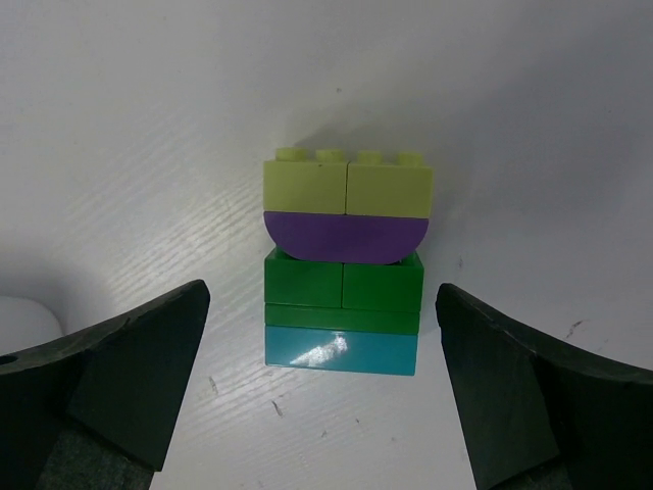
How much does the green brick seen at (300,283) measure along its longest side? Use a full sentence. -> The physical length of the green brick seen at (300,283) comes to roughly 0.031 m.
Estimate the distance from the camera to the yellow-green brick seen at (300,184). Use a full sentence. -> From where the picture was taken, the yellow-green brick seen at (300,184) is about 0.153 m away.
